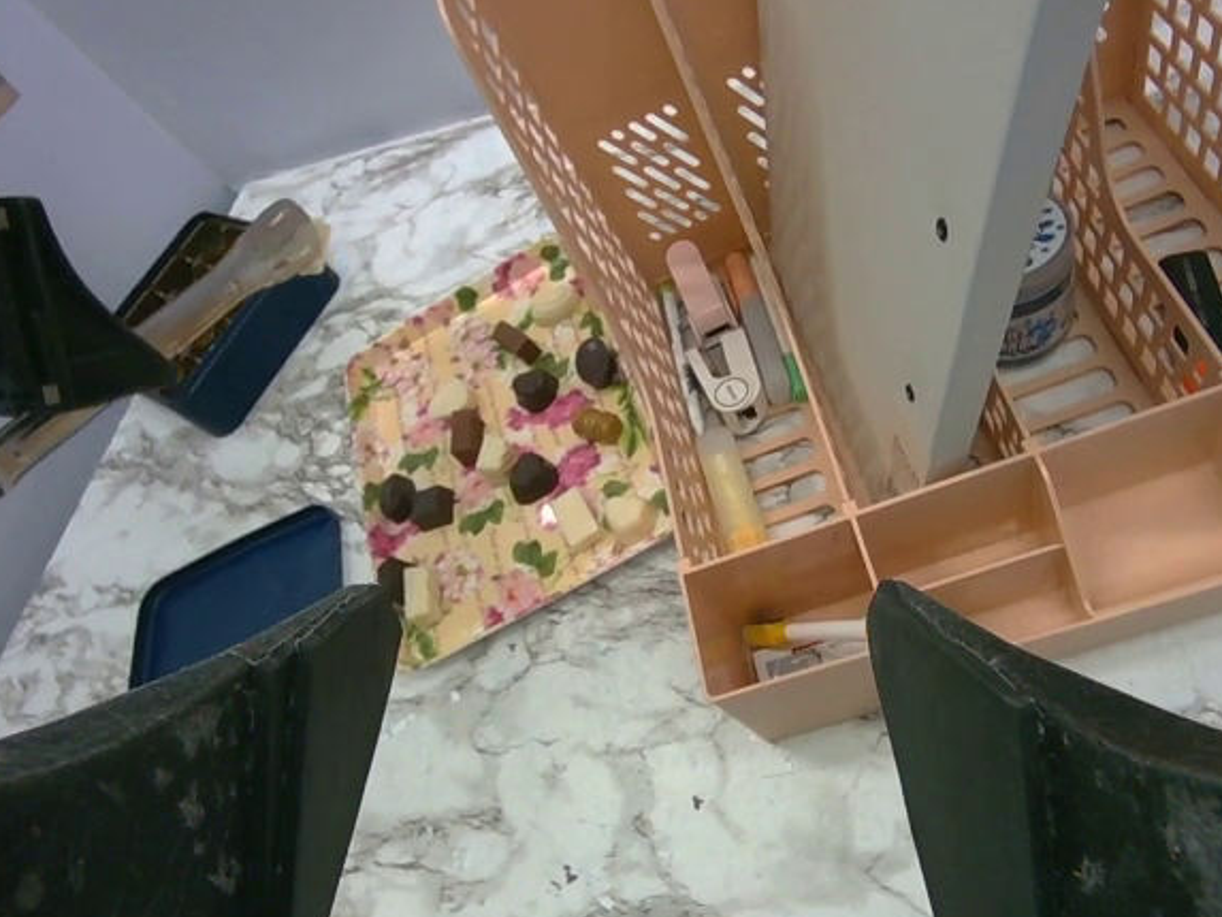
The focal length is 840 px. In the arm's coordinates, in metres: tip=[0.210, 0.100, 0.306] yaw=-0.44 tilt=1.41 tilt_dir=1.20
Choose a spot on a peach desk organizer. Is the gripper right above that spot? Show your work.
Peach desk organizer: pixel (1135, 525)
Where the gripper would land: (892, 834)
Error right in the image ≈ 0.133 m
Error up in the image ≈ 0.122 m
Image right, in the arm's axes = (cos(yaw), sin(yaw)) = (cos(-0.44), sin(-0.44)) = (0.905, -0.426)
Image up, in the arm's axes = (-sin(yaw), cos(yaw)) = (0.426, 0.905)
Move = error right · image right + error up · image up = 0.133 · (0.905, -0.426) + 0.122 · (0.426, 0.905) = (0.172, 0.054) m
Target = tip + move = (0.210, 0.100) + (0.172, 0.054) = (0.382, 0.154) m
Distance to move = √(0.172² + 0.054²) = 0.180 m
Lined up (within 0.02 m)? 0.180 ≥ 0.02, so no
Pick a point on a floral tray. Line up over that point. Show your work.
Floral tray: pixel (506, 561)
Where the gripper would land: (892, 834)
Error right in the image ≈ -0.217 m
Error up in the image ≈ 0.177 m
Image right, in the arm's axes = (cos(yaw), sin(yaw)) = (cos(-0.44), sin(-0.44)) = (0.905, -0.426)
Image up, in the arm's axes = (-sin(yaw), cos(yaw)) = (0.426, 0.905)
Move = error right · image right + error up · image up = -0.217 · (0.905, -0.426) + 0.177 · (0.426, 0.905) = (-0.121, 0.253) m
Target = tip + move = (0.210, 0.100) + (-0.121, 0.253) = (0.089, 0.353) m
Distance to move = √((-0.121)² + 0.253²) = 0.280 m
Lined up to begin with (within 0.02 m)? 0.280 ≥ 0.02, so no
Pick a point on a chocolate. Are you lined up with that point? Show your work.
Chocolate: pixel (534, 478)
Where the gripper would land: (892, 834)
Error right in the image ≈ -0.192 m
Error up in the image ≈ 0.224 m
Image right, in the arm's axes = (cos(yaw), sin(yaw)) = (cos(-0.44), sin(-0.44)) = (0.905, -0.426)
Image up, in the arm's axes = (-sin(yaw), cos(yaw)) = (0.426, 0.905)
Move = error right · image right + error up · image up = -0.192 · (0.905, -0.426) + 0.224 · (0.426, 0.905) = (-0.078, 0.285) m
Target = tip + move = (0.210, 0.100) + (-0.078, 0.285) = (0.132, 0.385) m
Distance to move = √((-0.078)² + 0.285²) = 0.295 m
Lined up (within 0.02 m)? 0.295 ≥ 0.02, so no
